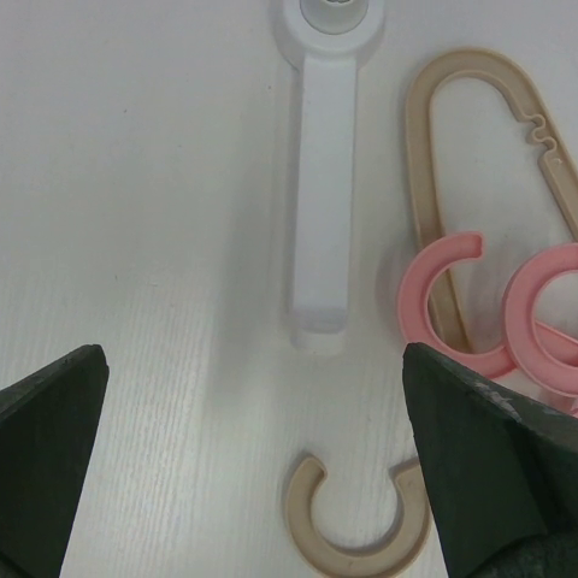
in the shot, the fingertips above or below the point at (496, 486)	above
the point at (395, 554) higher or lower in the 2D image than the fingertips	lower
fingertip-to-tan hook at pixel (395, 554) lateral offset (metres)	right: 0.075
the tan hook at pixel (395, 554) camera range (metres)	0.278
